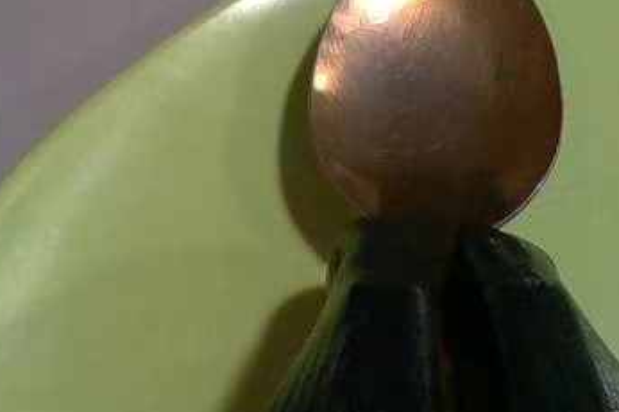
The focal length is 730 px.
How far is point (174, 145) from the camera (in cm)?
11.9
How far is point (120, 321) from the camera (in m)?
0.11
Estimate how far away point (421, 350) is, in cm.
6.9
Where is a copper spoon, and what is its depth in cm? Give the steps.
Pixel: (433, 74)
Edges: (313, 60), (560, 86)
Span in the image = sqrt((560 - 313)^2 + (86 - 60)^2) = 248 px
True span ≈ 4.0 cm
Depth = focal length * true span / span in the image = 730 * 4.0 / 248 = 11.8 cm
